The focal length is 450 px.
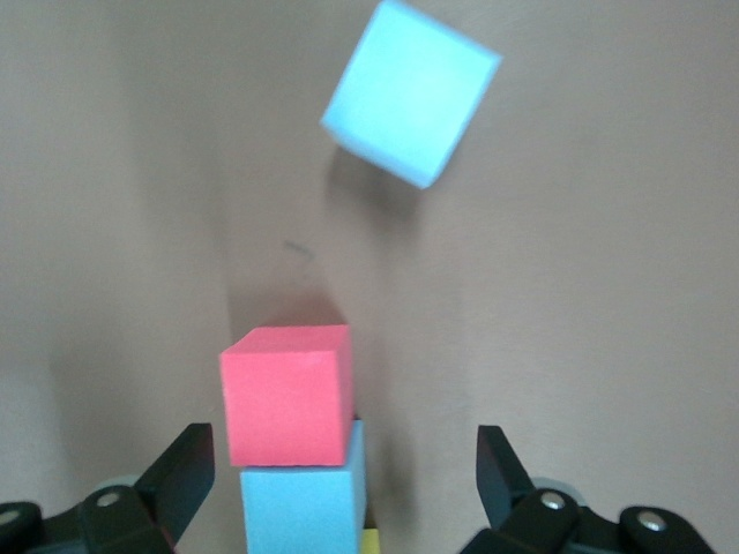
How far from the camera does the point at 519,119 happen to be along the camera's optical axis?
0.259 metres

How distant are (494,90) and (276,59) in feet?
0.422

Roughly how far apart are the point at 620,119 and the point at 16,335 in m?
0.401

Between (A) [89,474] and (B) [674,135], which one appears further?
(A) [89,474]

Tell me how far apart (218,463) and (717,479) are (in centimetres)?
32.2

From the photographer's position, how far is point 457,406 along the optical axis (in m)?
0.284

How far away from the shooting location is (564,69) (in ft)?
0.833

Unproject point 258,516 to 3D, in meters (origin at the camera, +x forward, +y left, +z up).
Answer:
(0.231, 0.060, -0.122)

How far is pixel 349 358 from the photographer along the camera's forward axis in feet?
0.907

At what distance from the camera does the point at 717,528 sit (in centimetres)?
28.6

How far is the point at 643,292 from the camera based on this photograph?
26.8 centimetres

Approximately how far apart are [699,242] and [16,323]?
43.1 centimetres

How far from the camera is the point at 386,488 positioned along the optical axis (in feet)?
0.964

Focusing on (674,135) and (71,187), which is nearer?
(674,135)

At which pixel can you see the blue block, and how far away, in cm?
(304,508), 23.0 cm

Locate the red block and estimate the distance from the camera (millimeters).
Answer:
[286,394], 221 millimeters

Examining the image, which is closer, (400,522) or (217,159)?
(217,159)

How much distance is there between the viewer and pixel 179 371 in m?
0.290

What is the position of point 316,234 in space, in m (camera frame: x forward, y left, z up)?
(0.274, 0.034, 0.029)
